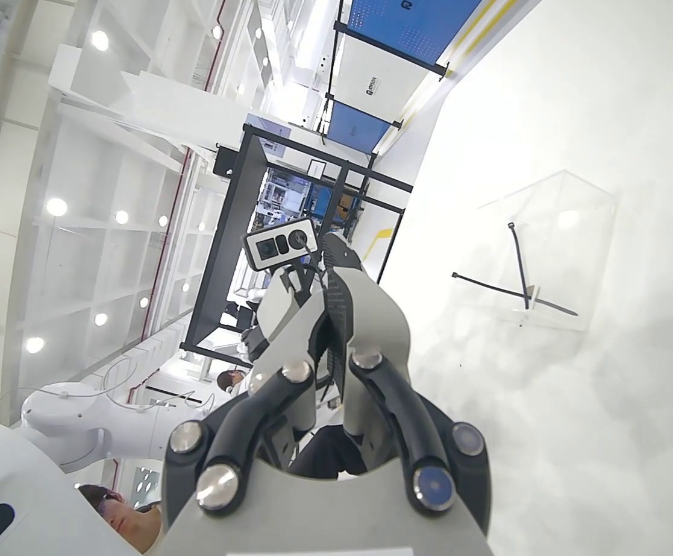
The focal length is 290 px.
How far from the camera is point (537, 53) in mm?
297

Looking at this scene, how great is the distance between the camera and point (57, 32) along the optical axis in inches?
68.59

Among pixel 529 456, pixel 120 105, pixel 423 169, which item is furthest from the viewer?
pixel 120 105

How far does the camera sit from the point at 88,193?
2.636 meters

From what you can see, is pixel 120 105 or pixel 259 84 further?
pixel 259 84

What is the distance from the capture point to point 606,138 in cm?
19.5

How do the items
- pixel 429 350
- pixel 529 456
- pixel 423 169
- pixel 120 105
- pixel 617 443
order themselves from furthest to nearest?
pixel 120 105
pixel 423 169
pixel 429 350
pixel 529 456
pixel 617 443

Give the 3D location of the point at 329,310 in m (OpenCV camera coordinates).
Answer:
(-0.003, 0.012, 0.110)

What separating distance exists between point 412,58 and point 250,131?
146.4 cm

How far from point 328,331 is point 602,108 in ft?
0.881

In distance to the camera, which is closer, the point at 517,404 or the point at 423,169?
the point at 517,404

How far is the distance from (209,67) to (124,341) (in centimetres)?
354.8

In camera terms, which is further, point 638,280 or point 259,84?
point 259,84

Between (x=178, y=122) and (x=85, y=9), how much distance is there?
0.944 m

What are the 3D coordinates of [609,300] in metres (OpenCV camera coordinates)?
(0.163, 0.014, 0.169)

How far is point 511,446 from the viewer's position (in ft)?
0.675

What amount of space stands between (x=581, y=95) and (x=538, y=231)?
0.119 metres

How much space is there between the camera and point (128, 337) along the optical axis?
12.753 ft

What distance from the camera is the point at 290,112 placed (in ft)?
13.500

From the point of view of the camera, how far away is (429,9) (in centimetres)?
140.3

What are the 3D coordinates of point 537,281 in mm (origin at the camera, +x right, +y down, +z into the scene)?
(157, 3, 227)

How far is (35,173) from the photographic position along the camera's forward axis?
6.476 ft

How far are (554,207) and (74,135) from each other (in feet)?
10.758
